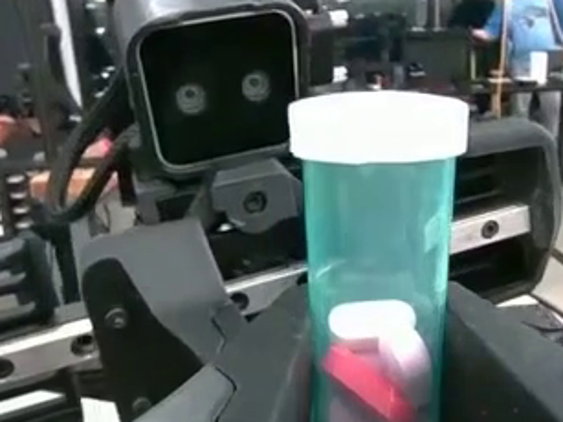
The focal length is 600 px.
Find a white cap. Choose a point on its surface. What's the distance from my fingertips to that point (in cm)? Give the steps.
Where the fingertips would meet: pixel (383, 317), depth: about 10.9 cm
White cap: pixel (353, 127), depth: about 8.1 cm
Ahead = object depth - fingertip depth = 8.1 - 10.9 = -2.8 cm
Right of the fingertips: about -0.7 cm
Down from the fingertips: about -3.0 cm
Distance = sqrt(ahead^2 + right^2 + down^2) = sqrt((-2.8)^2 + (-0.7)^2 + (-3.0)^2) = 4.2 cm
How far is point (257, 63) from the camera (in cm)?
16.5
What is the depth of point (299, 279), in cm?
16.8
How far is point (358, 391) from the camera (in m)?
0.090
